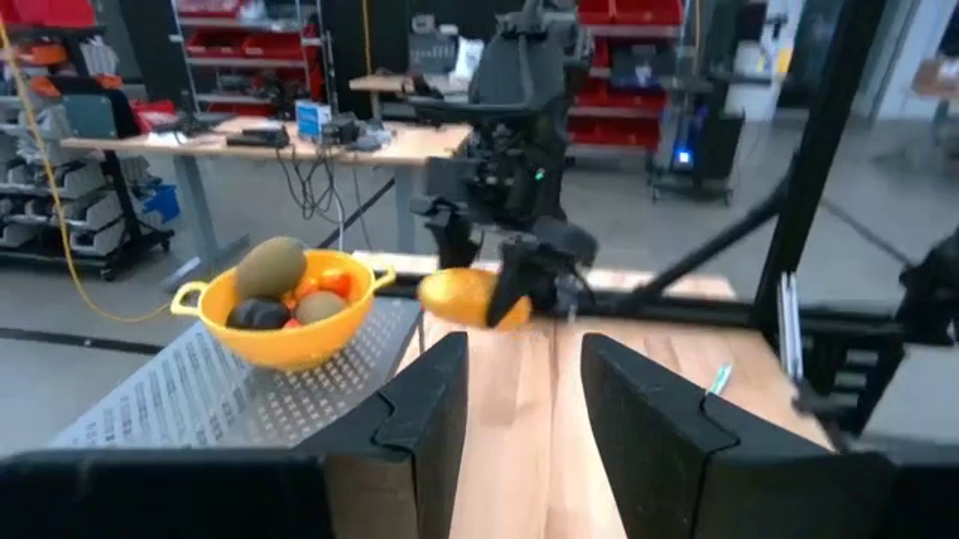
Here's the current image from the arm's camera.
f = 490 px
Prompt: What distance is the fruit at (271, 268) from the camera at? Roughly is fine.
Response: 45cm, roughly.

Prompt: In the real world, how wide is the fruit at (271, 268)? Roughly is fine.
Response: Around 6cm, I'd say.

